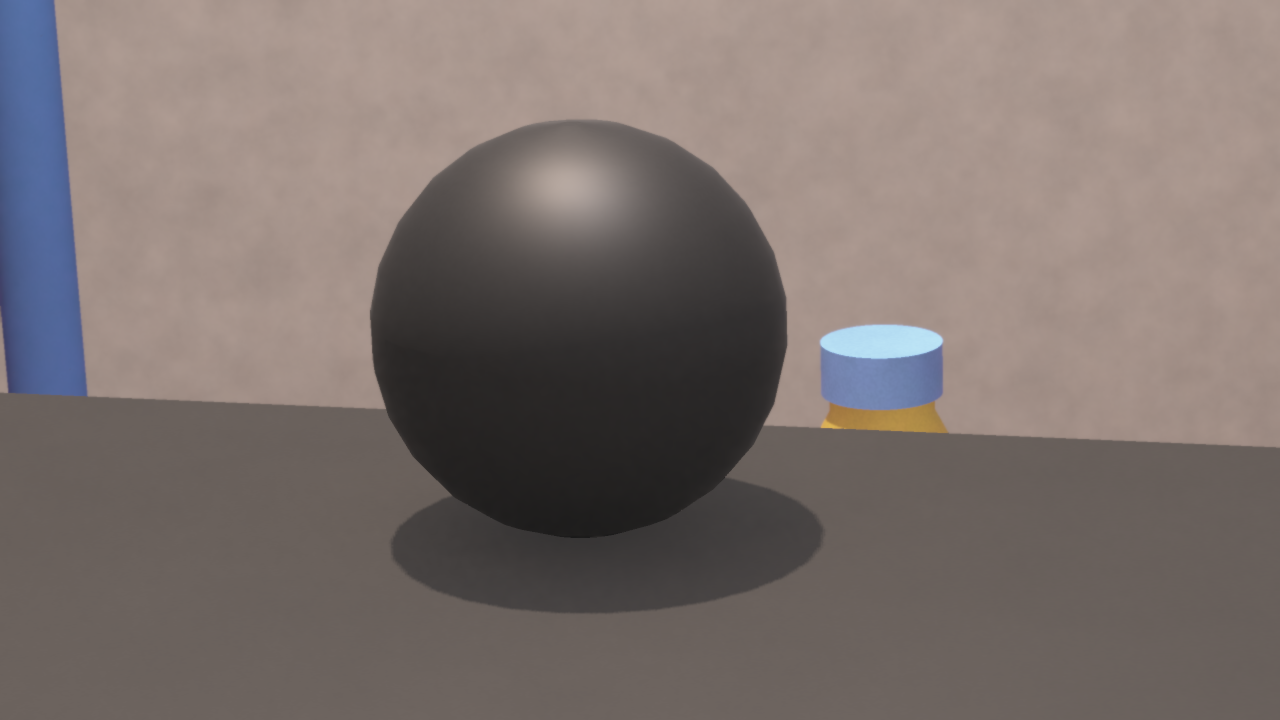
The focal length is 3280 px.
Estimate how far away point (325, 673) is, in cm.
47.5
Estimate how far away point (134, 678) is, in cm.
47.6
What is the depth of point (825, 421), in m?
0.809
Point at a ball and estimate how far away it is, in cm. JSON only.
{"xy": [578, 328], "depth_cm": 49.1}
